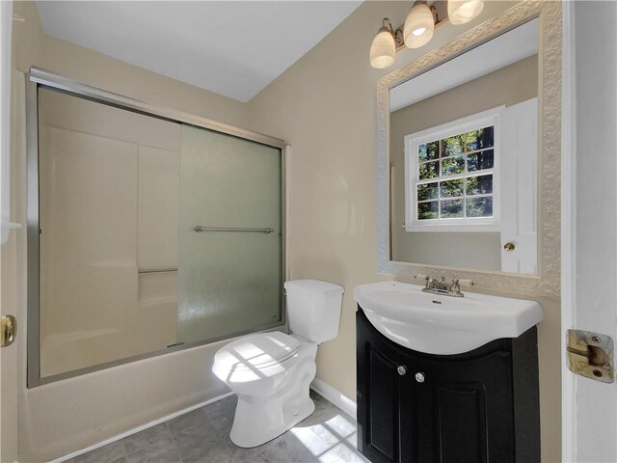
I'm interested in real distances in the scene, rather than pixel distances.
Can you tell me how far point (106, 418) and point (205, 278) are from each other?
87cm

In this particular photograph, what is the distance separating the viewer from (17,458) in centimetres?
122

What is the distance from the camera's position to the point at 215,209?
1.93m

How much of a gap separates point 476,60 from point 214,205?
1.66 meters

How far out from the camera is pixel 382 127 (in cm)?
145

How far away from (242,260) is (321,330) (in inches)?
31.5

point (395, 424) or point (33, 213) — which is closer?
point (395, 424)

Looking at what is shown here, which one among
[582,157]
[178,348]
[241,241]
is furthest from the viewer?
[241,241]

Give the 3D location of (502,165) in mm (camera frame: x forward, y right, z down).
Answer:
(1046, 744, -253)

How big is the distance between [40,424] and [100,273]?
1023mm

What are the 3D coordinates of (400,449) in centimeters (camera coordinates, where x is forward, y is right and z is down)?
(105, 35, 84)

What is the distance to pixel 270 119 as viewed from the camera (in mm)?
2350

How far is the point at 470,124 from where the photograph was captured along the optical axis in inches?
44.6

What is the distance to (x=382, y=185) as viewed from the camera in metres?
1.45

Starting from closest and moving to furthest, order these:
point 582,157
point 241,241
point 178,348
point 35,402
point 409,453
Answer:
point 582,157 → point 409,453 → point 35,402 → point 178,348 → point 241,241

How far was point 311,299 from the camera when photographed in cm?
164

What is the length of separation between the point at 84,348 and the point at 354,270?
1873mm

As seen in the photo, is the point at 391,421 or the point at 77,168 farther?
the point at 77,168

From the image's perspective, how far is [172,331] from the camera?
7.23ft

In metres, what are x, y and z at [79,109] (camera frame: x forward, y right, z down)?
(1.97, -1.65, -0.88)

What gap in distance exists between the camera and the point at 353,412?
5.24 feet

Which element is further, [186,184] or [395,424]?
[186,184]

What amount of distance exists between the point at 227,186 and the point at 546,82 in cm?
177
